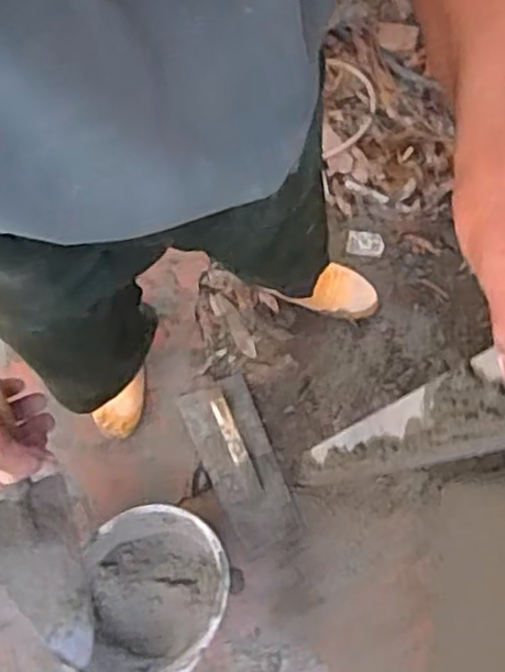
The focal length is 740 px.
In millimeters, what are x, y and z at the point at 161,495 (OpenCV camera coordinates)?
(-162, 280, 1311)

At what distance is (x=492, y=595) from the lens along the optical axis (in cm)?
127.2

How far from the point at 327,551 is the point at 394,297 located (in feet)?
1.562

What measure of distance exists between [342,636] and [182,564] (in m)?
0.295

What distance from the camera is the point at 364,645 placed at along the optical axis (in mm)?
1256

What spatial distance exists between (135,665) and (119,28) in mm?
1108

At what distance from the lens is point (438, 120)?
1.458 metres

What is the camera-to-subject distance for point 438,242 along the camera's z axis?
1.415 m

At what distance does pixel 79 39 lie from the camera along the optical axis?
27.8cm

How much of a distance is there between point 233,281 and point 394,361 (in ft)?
1.100

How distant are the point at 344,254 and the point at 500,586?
25.62 inches

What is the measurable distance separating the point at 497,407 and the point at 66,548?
417mm

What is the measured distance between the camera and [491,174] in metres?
0.332

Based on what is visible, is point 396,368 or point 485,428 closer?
point 485,428

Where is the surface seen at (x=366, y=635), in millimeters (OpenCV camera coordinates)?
(191, 500, 1260)

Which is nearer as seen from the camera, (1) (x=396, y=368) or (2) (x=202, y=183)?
(2) (x=202, y=183)

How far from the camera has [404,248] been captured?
1417mm

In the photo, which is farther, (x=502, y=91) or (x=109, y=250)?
(x=109, y=250)

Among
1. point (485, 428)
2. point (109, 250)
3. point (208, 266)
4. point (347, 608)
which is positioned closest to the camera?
point (485, 428)

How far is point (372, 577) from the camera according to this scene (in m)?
1.283

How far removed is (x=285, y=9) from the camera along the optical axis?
1.126ft

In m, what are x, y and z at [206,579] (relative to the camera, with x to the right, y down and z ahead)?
(-0.076, 0.394, 1.215)

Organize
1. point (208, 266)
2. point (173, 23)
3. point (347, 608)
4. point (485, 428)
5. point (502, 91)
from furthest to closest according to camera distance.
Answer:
point (208, 266), point (347, 608), point (485, 428), point (502, 91), point (173, 23)
